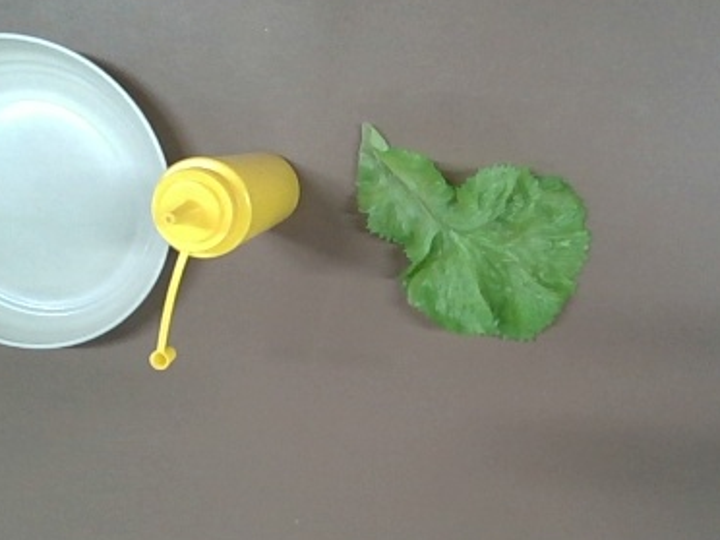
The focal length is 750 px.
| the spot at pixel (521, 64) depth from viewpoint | 18.3 in |
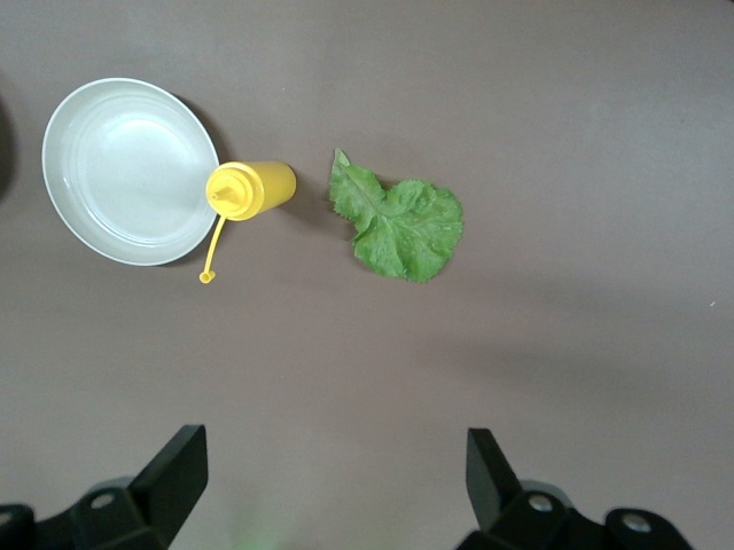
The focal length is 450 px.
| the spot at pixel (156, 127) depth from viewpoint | 18.8 in |
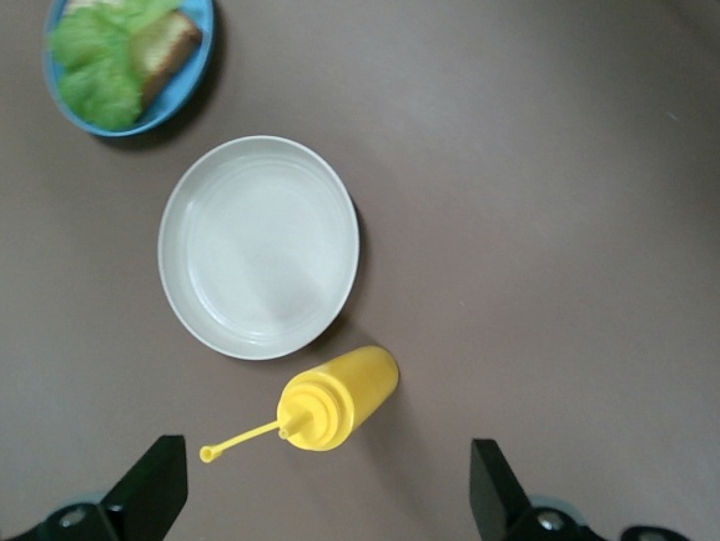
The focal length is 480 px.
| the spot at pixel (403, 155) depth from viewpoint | 16.4 in |
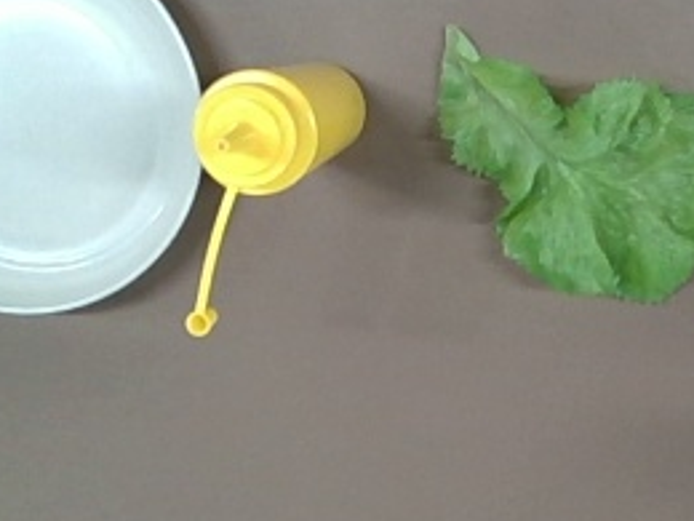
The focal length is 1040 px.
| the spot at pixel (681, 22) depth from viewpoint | 19.3 in |
